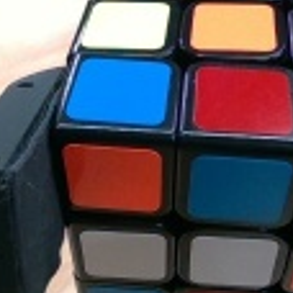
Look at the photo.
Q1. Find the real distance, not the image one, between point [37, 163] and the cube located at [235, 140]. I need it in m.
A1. Around 0.028 m.

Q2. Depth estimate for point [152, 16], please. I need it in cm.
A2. It's 9.4 cm away.

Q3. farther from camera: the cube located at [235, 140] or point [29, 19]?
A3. I think point [29, 19].

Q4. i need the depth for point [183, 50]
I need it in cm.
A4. I'd say 8.9 cm.

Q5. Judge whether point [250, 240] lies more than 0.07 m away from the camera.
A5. Yes.

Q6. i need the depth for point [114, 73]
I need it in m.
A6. 0.086 m.

